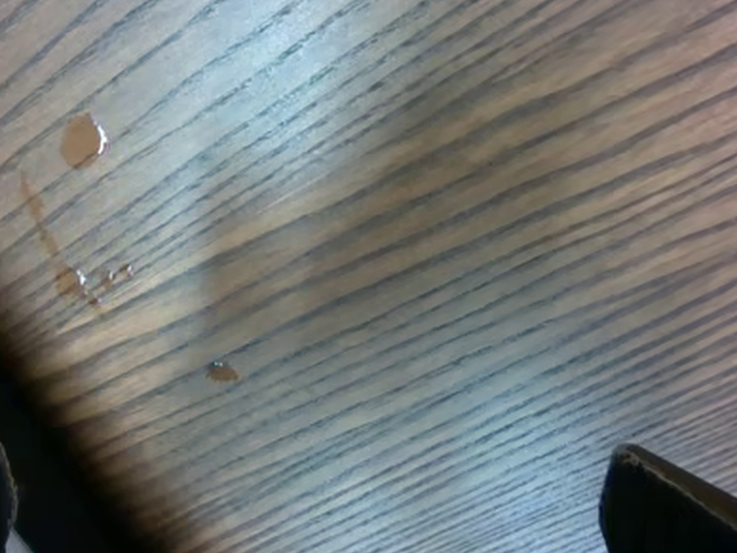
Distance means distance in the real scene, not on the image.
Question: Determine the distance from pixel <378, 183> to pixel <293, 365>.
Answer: 6.0 cm

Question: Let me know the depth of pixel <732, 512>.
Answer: 7.6 cm

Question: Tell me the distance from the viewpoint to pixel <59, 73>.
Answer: 15.9 cm

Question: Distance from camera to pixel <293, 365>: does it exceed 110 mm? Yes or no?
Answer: yes

